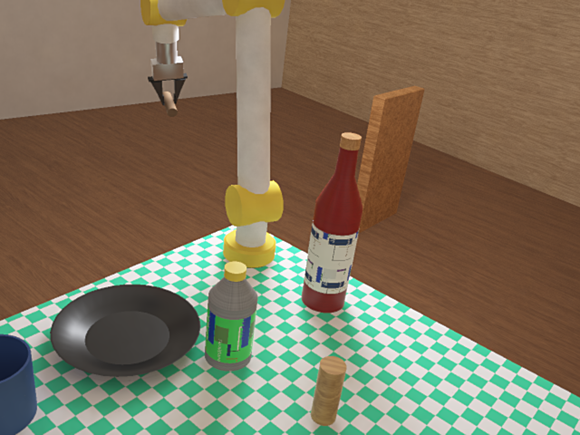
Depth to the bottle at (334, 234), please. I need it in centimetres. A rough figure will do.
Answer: 89 cm.
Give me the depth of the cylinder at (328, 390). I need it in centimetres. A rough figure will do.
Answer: 71 cm.
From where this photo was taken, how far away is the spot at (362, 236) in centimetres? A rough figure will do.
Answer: 264 cm.
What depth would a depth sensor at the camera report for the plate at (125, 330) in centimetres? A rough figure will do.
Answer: 85 cm.
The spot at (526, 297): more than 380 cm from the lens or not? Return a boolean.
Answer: False
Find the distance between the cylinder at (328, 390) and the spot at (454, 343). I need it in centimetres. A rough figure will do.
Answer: 31 cm.
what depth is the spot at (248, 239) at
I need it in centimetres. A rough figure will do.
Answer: 105 cm.
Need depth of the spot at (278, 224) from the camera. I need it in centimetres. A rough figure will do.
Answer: 265 cm.
